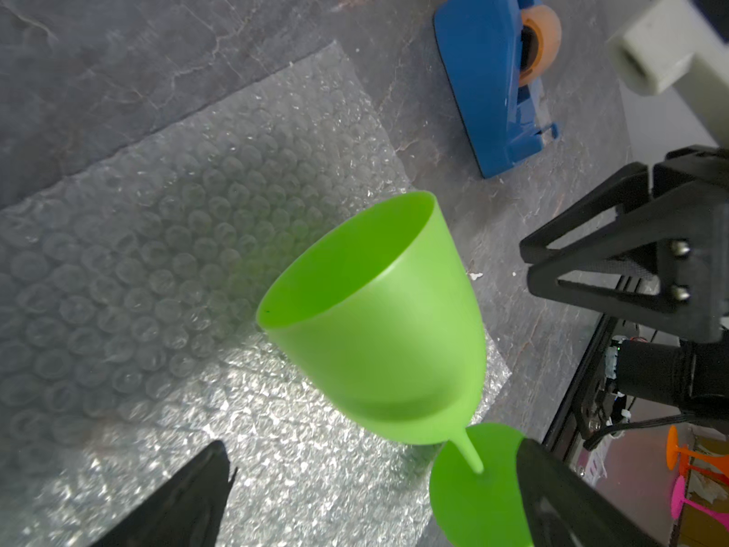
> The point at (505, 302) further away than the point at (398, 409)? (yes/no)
yes
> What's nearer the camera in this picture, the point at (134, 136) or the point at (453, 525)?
point at (134, 136)
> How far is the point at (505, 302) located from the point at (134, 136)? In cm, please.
26.8
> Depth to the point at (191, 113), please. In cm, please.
13.2
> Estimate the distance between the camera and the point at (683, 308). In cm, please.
14.0
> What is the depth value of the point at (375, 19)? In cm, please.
18.6
